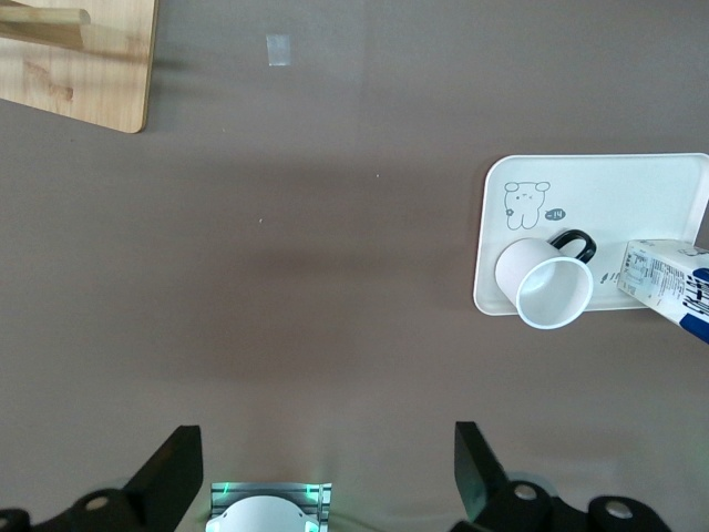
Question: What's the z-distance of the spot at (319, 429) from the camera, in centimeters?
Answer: Around 65.8cm.

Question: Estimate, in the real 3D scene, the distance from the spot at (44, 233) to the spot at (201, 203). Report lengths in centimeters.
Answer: ~19.0cm

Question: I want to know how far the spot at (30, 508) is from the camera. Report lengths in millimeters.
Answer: The depth is 668mm.

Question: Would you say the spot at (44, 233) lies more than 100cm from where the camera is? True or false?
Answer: False

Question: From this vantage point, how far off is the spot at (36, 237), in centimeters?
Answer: Maybe 50.9cm.

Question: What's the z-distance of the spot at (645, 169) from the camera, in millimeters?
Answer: 543mm, roughly.

